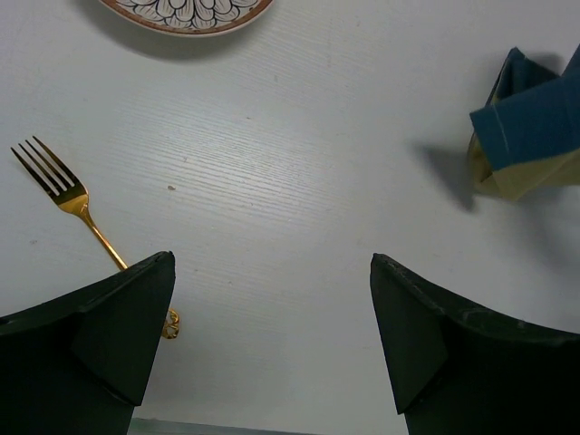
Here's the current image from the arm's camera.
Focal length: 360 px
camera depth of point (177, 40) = 13.2 inches
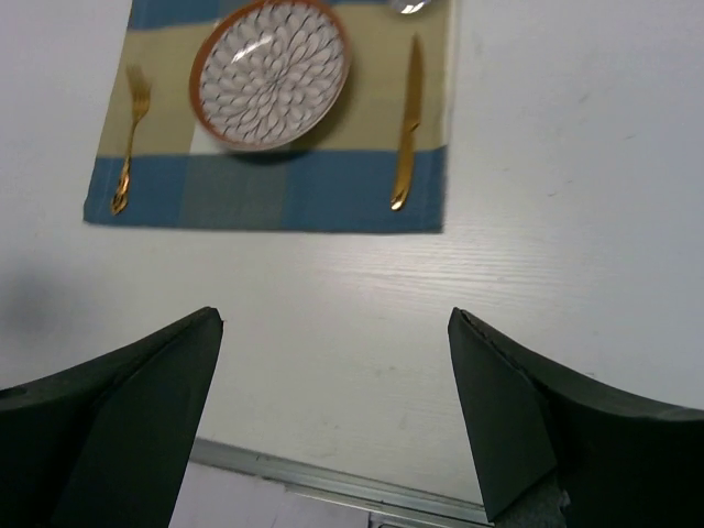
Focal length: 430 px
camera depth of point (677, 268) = 15.2 inches
